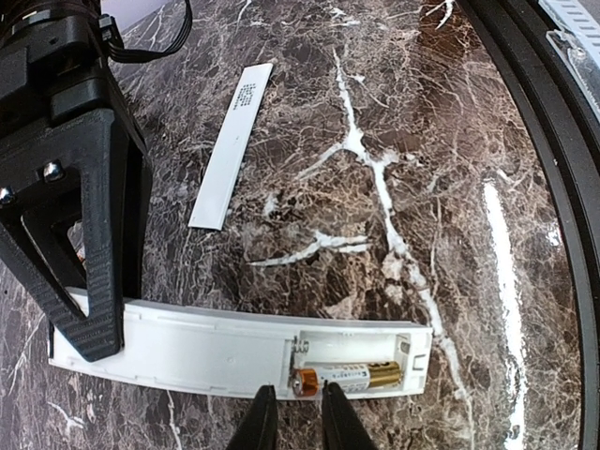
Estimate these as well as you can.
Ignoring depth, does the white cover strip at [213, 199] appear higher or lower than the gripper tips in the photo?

higher

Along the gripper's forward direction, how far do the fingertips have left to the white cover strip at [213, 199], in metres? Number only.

0.14

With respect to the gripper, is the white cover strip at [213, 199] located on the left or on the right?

left

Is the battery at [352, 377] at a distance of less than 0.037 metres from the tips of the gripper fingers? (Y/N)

Y

